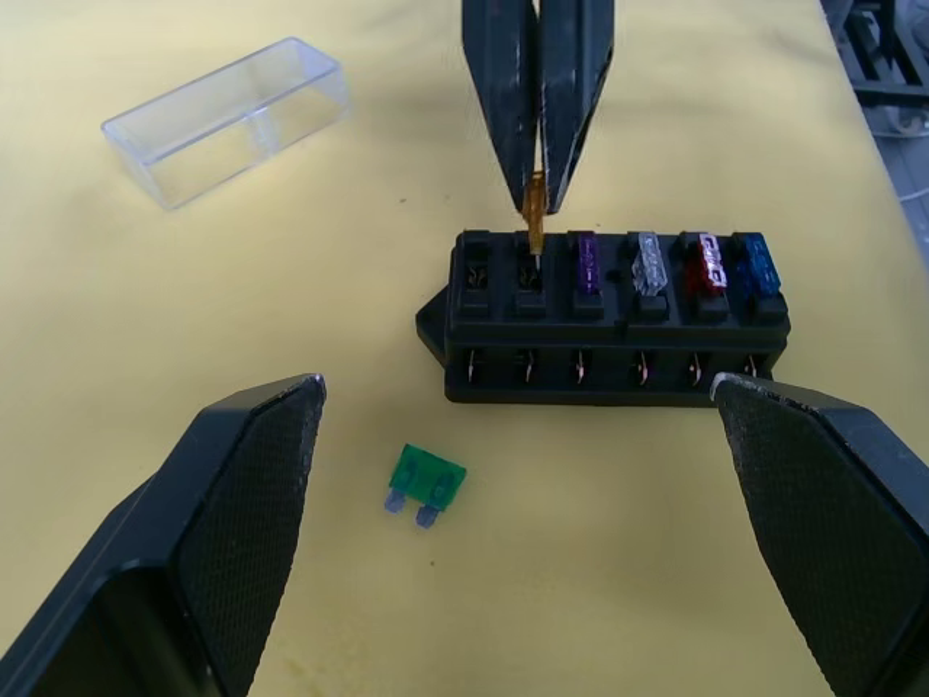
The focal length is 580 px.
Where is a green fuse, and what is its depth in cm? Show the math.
Location: (427, 485)
Endpoints: (394, 473), (451, 501)
Span in the image = √((451 − 394)² + (501 − 473)²) = 64 px
True span ≈ 1.7 cm
Distance from the camera = focal length × true span ÷ span in the image = 580 × 1.7 ÷ 64 = 15.4 cm
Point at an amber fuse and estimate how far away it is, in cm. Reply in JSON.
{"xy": [534, 214], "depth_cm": 14.1}
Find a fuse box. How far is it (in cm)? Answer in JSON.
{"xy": [619, 328], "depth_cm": 16.0}
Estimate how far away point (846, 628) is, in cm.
6.8
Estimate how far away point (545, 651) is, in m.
0.13
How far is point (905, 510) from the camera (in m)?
0.06
